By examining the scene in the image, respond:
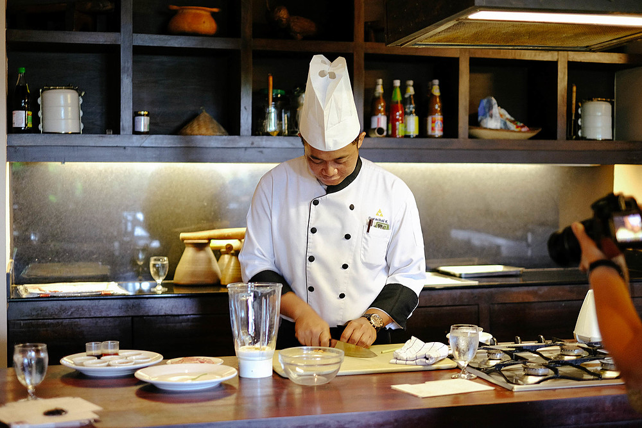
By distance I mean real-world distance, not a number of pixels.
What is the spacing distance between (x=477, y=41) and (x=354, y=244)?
0.81m

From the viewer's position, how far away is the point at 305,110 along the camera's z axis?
92.4 inches

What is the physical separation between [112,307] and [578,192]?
110 inches

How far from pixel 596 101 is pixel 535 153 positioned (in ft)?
1.69

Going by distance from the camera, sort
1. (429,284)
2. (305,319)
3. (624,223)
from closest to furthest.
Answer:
(624,223), (305,319), (429,284)

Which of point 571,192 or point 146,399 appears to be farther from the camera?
point 571,192

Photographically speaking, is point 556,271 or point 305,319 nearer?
point 305,319

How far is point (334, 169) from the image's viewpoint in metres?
2.30

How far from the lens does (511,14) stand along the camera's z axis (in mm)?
1737

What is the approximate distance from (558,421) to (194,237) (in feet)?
7.09

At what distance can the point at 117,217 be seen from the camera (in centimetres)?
353

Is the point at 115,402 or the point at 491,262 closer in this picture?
the point at 115,402

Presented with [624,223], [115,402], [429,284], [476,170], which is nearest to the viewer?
[624,223]

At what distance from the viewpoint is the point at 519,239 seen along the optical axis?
4062mm

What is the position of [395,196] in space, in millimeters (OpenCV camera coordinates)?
(269, -63, 2475)

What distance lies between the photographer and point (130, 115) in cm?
320

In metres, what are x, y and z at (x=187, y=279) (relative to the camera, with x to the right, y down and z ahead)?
(-0.65, 0.32, 3.31)

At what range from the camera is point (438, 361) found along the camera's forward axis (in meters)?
1.87

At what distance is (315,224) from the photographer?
2.45 m

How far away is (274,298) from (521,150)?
2361 mm

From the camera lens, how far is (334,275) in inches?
95.5

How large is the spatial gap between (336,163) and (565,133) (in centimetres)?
196

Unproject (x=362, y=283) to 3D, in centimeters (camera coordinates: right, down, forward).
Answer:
(15, 25, 243)
